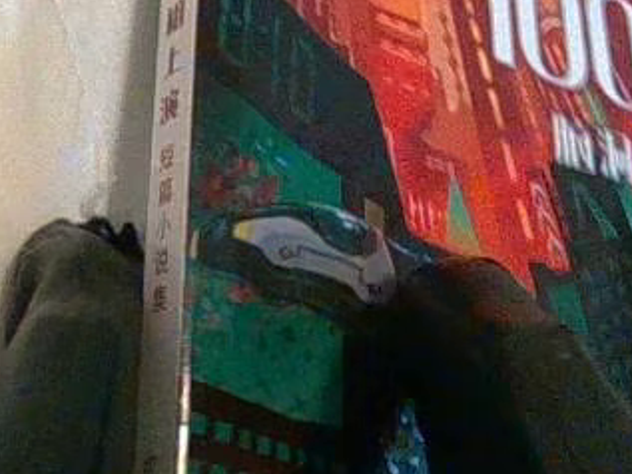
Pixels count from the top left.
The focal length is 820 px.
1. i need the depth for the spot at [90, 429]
6.3 centimeters
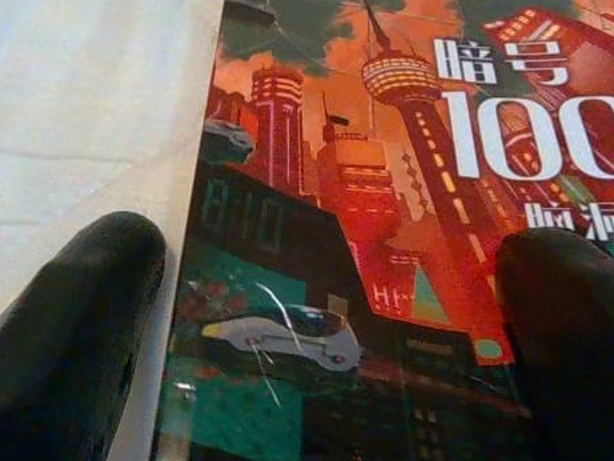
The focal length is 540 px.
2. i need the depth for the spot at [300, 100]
11.9 centimeters
